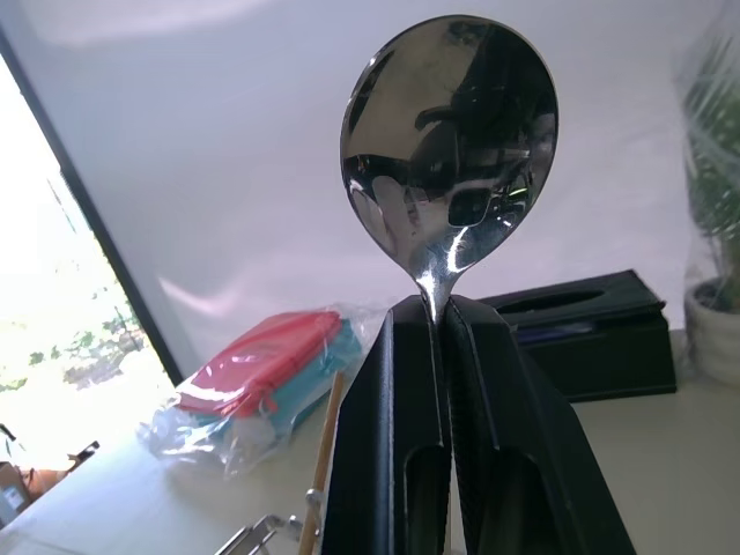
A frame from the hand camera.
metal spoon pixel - 451,143
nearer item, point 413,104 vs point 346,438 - point 346,438
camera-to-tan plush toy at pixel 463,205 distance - no tan plush toy visible
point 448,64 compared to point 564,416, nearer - point 564,416
